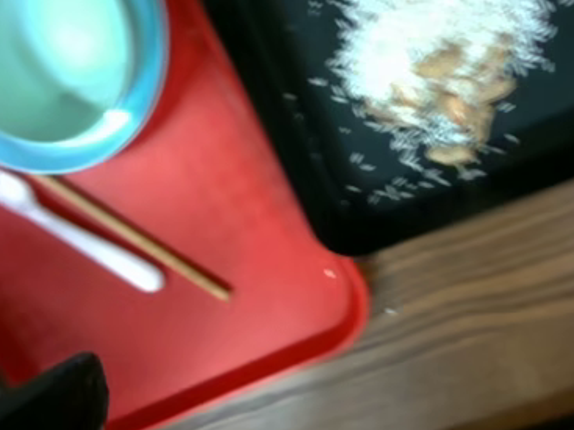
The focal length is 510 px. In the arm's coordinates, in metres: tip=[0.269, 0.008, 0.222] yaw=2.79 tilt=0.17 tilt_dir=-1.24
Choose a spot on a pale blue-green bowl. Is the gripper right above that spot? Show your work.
Pale blue-green bowl: at (57, 147)
Spot straight below the gripper: (390, 140)
Error right in the picture ≈ -0.216 m
Error up in the picture ≈ -0.008 m
Picture right, in the arm's axes = (cos(yaw), sin(yaw)) = (cos(2.79), sin(2.79)) = (-0.939, 0.344)
Picture up, in the arm's axes = (-sin(yaw), cos(yaw)) = (-0.344, -0.939)
Move = error right × picture right + error up × picture up = -0.216 × (-0.939, 0.344) + (-0.008) × (-0.344, -0.939) = (0.206, -0.067) m
New position = tip + move = (0.269, 0.008) + (0.206, -0.067) = (0.475, -0.059) m
Length of the move = √(0.206² + (-0.067)²) = 0.217 m
Lined up (within 0.02 m)? 0.217 ≥ 0.02, so no
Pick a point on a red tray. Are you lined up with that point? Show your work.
Red tray: at (188, 347)
Spot straight below the gripper: (390, 140)
Error right in the picture ≈ -0.149 m
Error up in the picture ≈ -0.164 m
Picture right, in the arm's axes = (cos(yaw), sin(yaw)) = (cos(2.79), sin(2.79)) = (-0.939, 0.344)
Picture up, in the arm's axes = (-sin(yaw), cos(yaw)) = (-0.344, -0.939)
Move = error right × picture right + error up × picture up = -0.149 × (-0.939, 0.344) + (-0.164) × (-0.344, -0.939) = (0.196, 0.103) m
New position = tip + move = (0.269, 0.008) + (0.196, 0.103) = (0.465, 0.111) m
Length of the move = √(0.196² + 0.103²) = 0.221 m
Lined up (within 0.02 m)? 0.221 ≥ 0.02, so no
